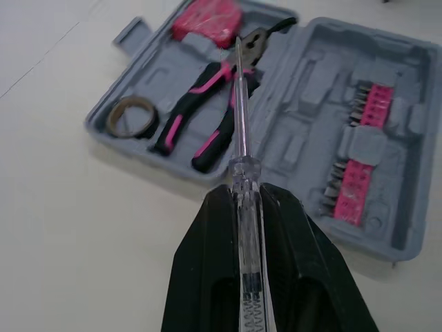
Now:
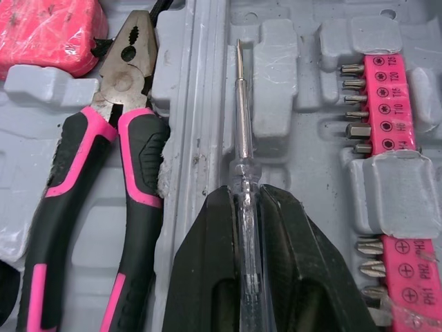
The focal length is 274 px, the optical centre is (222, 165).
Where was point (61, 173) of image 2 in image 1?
[200, 85]
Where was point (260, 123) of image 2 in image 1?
[305, 95]
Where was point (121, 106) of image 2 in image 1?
[238, 67]
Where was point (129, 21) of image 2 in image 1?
[255, 31]
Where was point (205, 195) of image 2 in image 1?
[268, 113]
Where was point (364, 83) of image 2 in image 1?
[367, 96]
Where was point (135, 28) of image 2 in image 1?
[257, 35]
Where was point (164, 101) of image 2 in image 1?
[262, 71]
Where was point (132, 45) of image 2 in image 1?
[253, 42]
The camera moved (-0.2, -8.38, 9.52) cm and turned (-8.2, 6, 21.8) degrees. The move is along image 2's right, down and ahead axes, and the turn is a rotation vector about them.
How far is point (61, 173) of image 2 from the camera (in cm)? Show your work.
In image 1: (200, 85)
Lens distortion: small
Corrected for the turn = (200, 85) rotated by (8.2, -6, -21.8) degrees = (131, 60)
Shift in y = 60 - 173 = -113 px
Pixels from centre = 60 - 165 = -105 px
Depth = (focal length * move down - pixels from centre * move ahead) / shift = (274 * (-8.38) - (-105) * 9.52) / (-113) = (-2296.12 - (-999.6)) / (-113) = -1296.52 / (-113) = 11.5 cm
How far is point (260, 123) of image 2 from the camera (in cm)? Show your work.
In image 1: (305, 95)
Lens distortion: small
Corrected for the turn = (305, 95) rotated by (8.2, -6, -21.8) degrees = (239, 32)
Shift in y = 32 - 123 = -91 px
Pixels from centre = 32 - 165 = -133 px
Depth = (focal length * move down - pixels from centre * move ahead) / shift = (274 * (-8.38) - (-133) * 9.52) / (-91) = (-2296.12 - (-1266.16)) / (-91) = -1029.96 / (-91) = 11.3 cm
